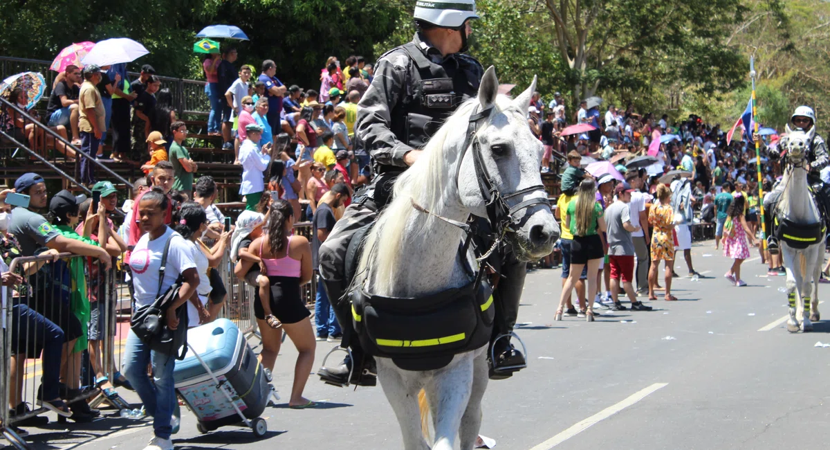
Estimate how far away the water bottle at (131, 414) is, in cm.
835.2
